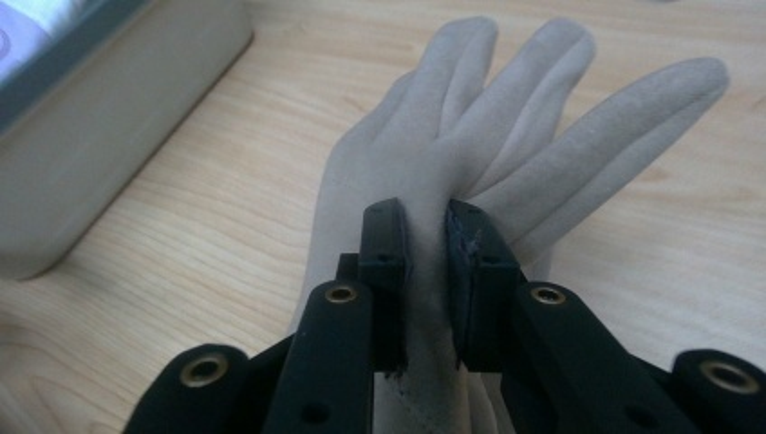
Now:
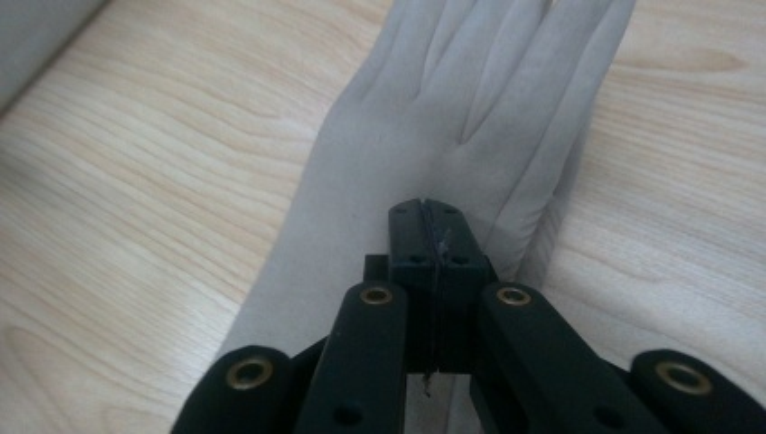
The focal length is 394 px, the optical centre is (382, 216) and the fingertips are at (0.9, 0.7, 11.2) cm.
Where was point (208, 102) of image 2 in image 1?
[253, 220]
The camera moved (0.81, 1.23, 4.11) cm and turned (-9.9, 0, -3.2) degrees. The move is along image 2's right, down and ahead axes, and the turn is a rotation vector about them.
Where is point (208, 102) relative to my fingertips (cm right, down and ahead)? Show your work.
Same point in image 1: (253, 220)
Lens distortion: small
Corrected for the turn = (253, 220) rotated by (9.9, 0, 3.2) degrees = (253, 144)
Shift in x = 253 − 208 = 45 px
Pixels from centre = 253 − 382 = -129 px
Depth = (focal length × move right − pixels from centre × move ahead) / shift = (394 × 0.81 − (-129) × 4.11) / 45 = (319.14 − (-530.19)) / 45 = 849.33 / 45 = 18.9 cm
Right of the camera = (x − centre x) × depth / focal length = (208 − 382) × 18.9 / 394 = -8.3 cm
Down from the camera = (y − centre y) × depth / focal length = (102 − 216) × 18.9 / 394 = -5.5 cm
Offset = (right, down, depth) − fingertips = (-8.3, -5.5, 18.9) − (0.9, 0.7, 11.2) = (-9.2, -6.2, 7.7) cm
Would the fingertips close on that exact spot? no
